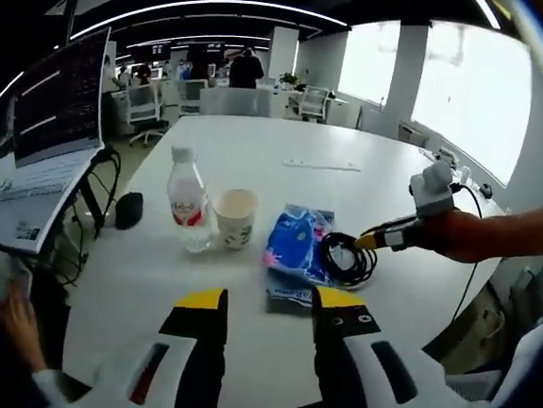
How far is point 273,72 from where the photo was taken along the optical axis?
510.4cm

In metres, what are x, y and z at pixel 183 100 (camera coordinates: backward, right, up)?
(-2.271, -1.199, 1.410)

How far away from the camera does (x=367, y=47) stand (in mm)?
2790

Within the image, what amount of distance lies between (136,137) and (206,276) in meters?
2.985

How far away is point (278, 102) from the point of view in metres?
3.091

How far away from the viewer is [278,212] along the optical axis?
1.361 feet

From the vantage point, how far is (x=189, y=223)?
0.259 metres

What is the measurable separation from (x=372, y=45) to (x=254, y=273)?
14.875ft

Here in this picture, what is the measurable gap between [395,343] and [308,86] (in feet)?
11.839

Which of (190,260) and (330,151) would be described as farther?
(330,151)

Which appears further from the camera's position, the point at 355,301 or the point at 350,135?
the point at 350,135

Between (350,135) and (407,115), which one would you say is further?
(407,115)

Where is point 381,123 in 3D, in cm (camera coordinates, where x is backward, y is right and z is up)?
(-148.1, 97.9, 71.7)

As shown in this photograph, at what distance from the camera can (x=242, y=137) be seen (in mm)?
754

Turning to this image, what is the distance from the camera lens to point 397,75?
7.490 feet

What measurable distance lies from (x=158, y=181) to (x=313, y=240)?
39.4 cm

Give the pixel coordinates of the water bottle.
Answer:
(187, 210)

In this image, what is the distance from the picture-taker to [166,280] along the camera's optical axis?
25.1 cm
